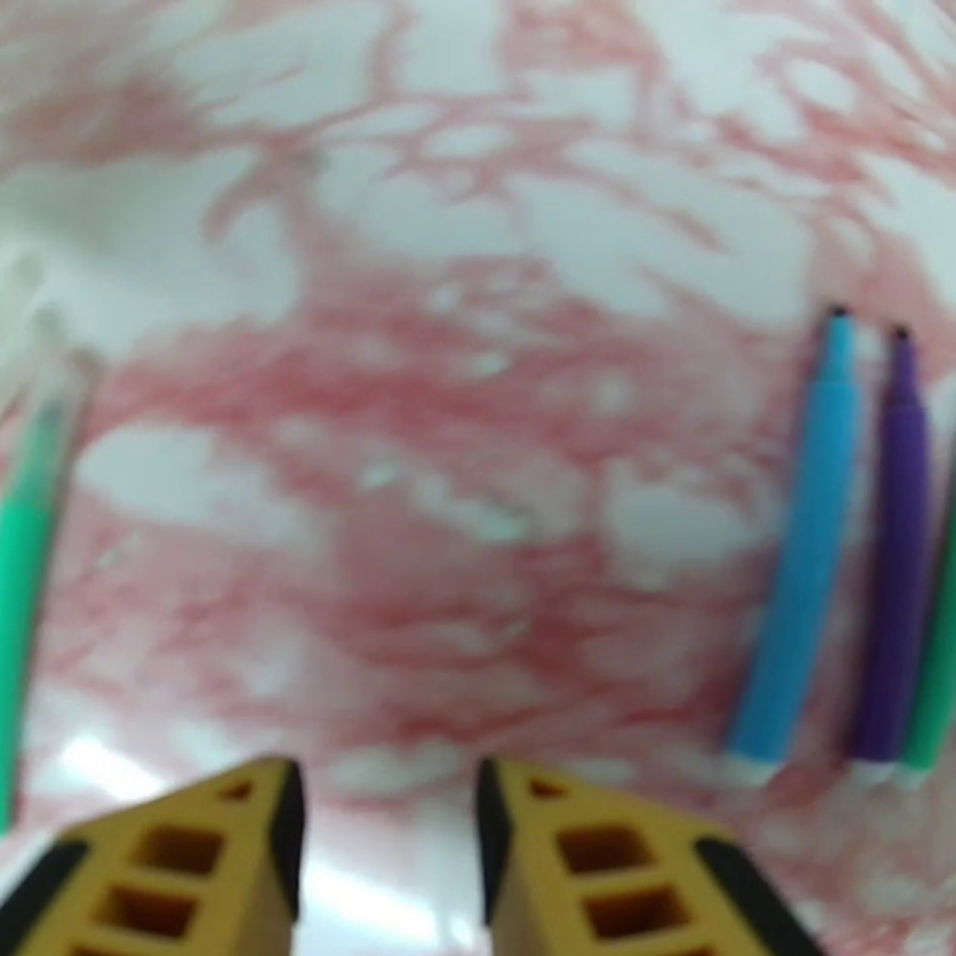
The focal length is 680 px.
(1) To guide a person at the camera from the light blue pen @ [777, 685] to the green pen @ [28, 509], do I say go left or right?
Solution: Left.
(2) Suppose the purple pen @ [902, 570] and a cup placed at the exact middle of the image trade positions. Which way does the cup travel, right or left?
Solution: Right.
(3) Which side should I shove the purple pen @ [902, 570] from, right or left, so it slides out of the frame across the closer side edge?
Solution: Left.
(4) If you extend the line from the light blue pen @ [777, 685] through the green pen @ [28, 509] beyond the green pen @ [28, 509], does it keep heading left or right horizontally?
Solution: Left.
